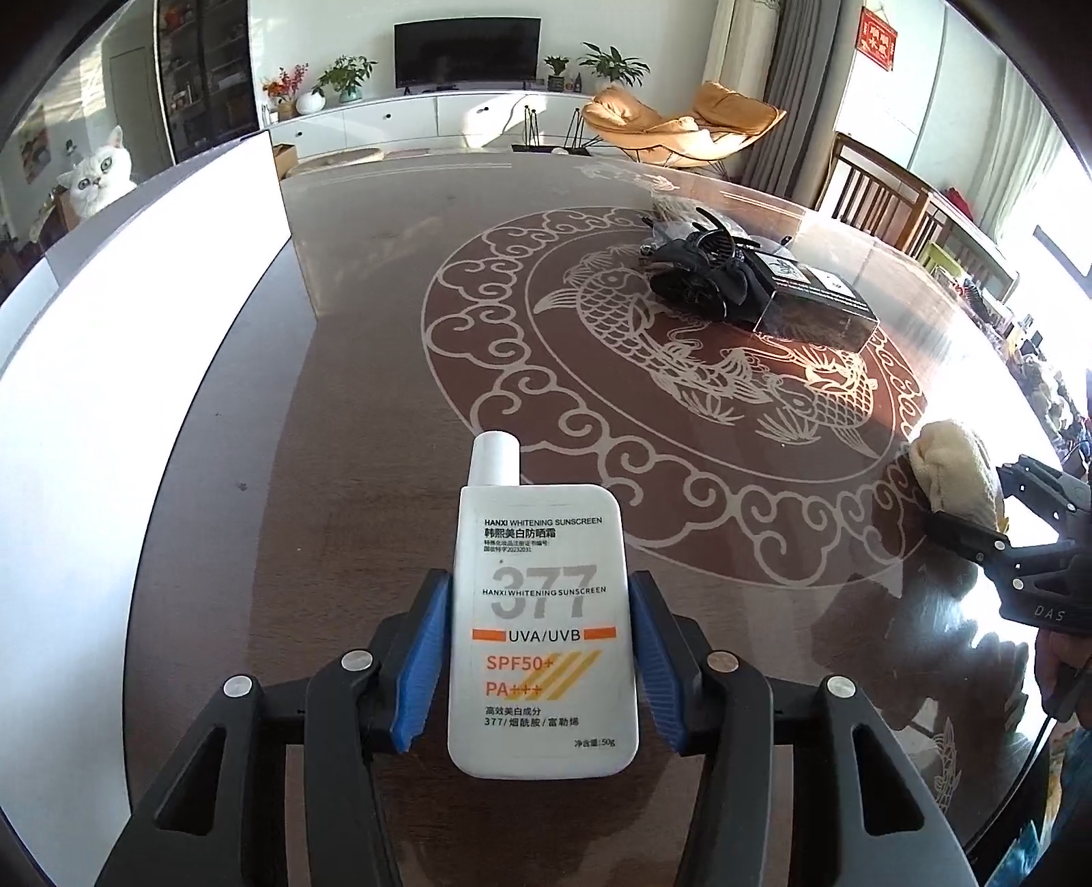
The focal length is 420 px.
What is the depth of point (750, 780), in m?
0.046
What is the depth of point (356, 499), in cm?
14.4
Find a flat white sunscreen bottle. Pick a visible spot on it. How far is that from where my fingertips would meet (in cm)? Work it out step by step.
Where the fingertips would meet: at (534, 582), depth ≈ 13.1 cm
Flat white sunscreen bottle: at (543, 635), depth ≈ 10.4 cm
Forward = object depth - fingertip depth = 10.4 - 13.1 = -2.7 cm
Right of the fingertips ≈ 0.2 cm
Down from the fingertips ≈ 0.8 cm
Total distance = sqrt(forward^2 + right^2 + down^2) = sqrt((-2.7)^2 + 0.2^2 + 0.8^2) = 2.8 cm
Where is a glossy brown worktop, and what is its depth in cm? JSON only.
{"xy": [226, 492], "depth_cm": 14.0}
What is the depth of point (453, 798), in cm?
9.3
